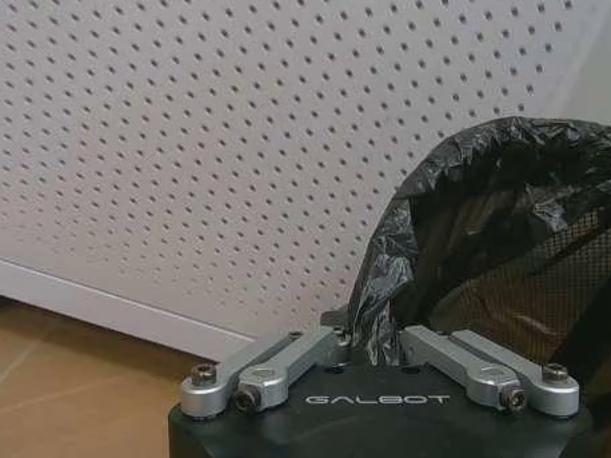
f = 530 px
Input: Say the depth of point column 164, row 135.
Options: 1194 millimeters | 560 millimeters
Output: 560 millimeters
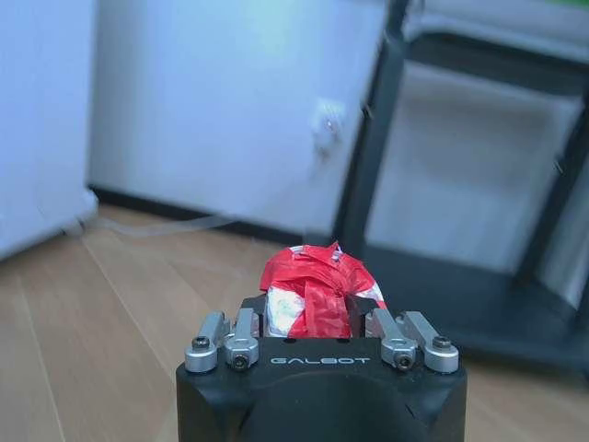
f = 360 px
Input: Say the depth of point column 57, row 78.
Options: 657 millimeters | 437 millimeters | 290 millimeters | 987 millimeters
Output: 657 millimeters
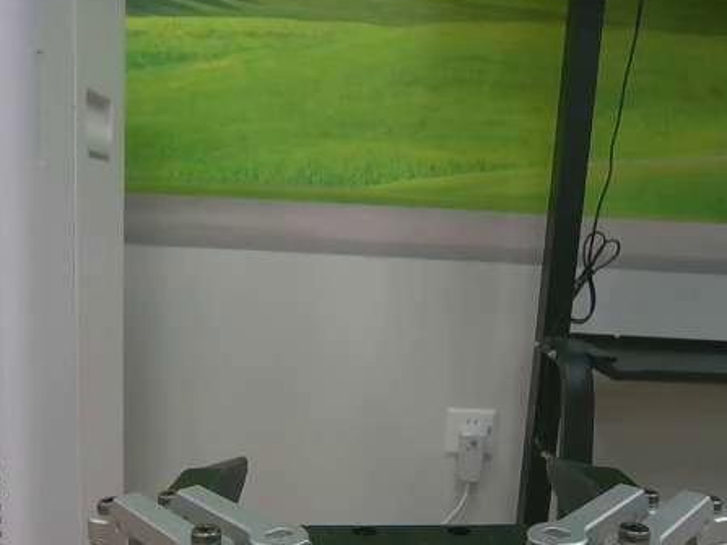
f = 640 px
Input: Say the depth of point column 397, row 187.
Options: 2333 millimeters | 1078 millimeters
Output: 1078 millimeters
